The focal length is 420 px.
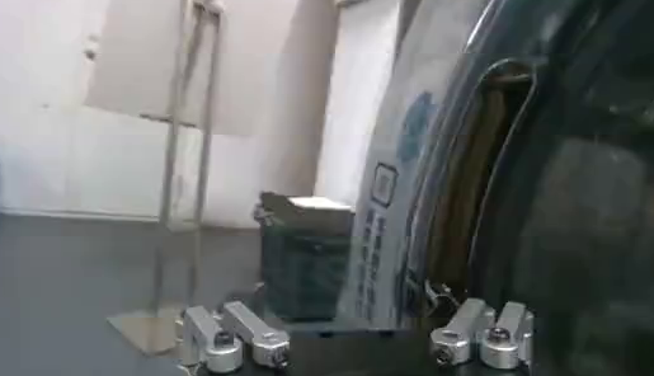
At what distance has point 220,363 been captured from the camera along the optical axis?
0.404 feet

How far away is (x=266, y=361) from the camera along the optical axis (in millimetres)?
129

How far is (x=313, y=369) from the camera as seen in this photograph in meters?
0.13

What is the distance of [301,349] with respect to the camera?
0.468 ft

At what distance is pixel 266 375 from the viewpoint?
127 mm

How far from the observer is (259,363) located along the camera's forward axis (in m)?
0.13

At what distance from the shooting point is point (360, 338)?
0.15 m

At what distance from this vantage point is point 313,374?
0.428ft

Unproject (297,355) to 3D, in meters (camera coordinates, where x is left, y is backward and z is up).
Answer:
(0.010, -0.140, -0.056)

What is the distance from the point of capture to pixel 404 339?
149 millimetres
